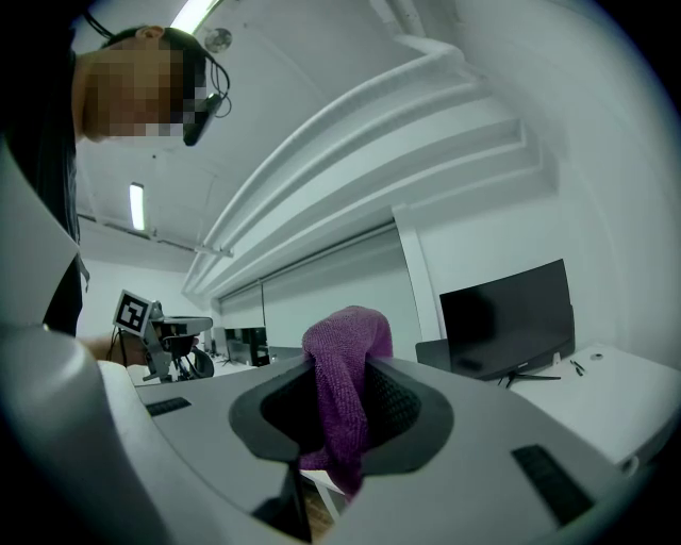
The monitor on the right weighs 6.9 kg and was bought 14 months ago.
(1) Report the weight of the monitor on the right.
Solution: The monitor on the right weighs 6.9 kg.
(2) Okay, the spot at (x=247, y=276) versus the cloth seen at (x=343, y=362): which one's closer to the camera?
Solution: the cloth seen at (x=343, y=362)
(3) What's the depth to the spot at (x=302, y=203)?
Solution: 120.6 centimetres
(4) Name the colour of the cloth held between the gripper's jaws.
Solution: Purple
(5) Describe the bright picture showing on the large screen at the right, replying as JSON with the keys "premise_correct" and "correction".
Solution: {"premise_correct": false, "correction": "The large screen at the right is dark and shows no picture."}
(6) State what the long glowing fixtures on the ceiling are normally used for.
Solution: They are normally used to light the room.
